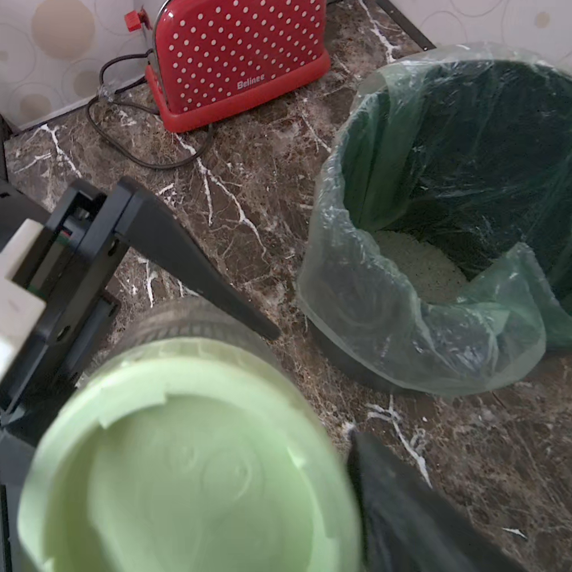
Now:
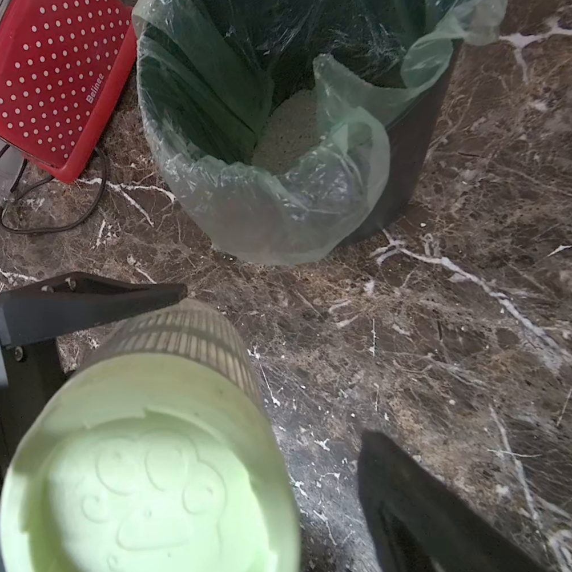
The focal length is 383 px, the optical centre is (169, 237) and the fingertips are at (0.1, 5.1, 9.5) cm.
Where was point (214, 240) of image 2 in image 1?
[299, 290]
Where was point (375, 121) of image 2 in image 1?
[544, 333]
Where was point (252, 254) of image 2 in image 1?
[327, 330]
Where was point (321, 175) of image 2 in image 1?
[461, 332]
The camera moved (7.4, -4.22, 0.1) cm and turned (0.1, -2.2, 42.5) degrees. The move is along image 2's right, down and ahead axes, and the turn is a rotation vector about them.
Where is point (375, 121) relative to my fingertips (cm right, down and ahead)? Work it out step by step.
In image 1: (544, 333)
Lens distortion: small
Without the rotation = (544, 333) rotated by (-0.1, 2.2, -42.5) degrees = (538, 42)
Disparity in x = 538 - 375 = 163 px
Pixels from centre = 538 - 169 = 369 px
Depth = (focal length × move right - pixels from centre × move ahead) / disparity = (383 × 7.4 - 369 × 0.1) / 163 = (2834.2 - 36.9) / 163 = 2797.3 / 163 = 17.2 cm
Right of the camera ≈ 9.3 cm
Down from the camera ≈ -4.8 cm
Offset = (right, down, depth) - fingertips = (9.3, -4.8, 17.2) - (0.1, 5.1, 9.5) = (9.2, -9.9, 7.7) cm
Between the fingers? no
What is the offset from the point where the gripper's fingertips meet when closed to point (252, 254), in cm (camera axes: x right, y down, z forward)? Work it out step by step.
In image 1: (327, 330)
Lens distortion: small
Without the rotation = (327, 330) rotated by (-0.1, 2.2, -42.5) degrees = (365, 193)
Disparity in x = 365 - 252 = 113 px
Pixels from centre = 365 - 169 = 196 px
Depth = (focal length × move right - pixels from centre × move ahead) / disparity = (383 × 7.4 - 196 × 0.1) / 113 = (2834.2 - 19.6) / 113 = 2814.6 / 113 = 24.9 cm
Right of the camera = (x - centre x) × depth / focal length = (252 - 169) × 24.9 / 383 = 5.4 cm
Down from the camera = (y - centre y) × depth / focal length = (254 - 237) × 24.9 / 383 = 1.1 cm
Offset = (right, down, depth) - fingertips = (5.4, 1.1, 24.9) - (0.1, 5.1, 9.5) = (5.3, -4.0, 15.4) cm
Between the fingers? no
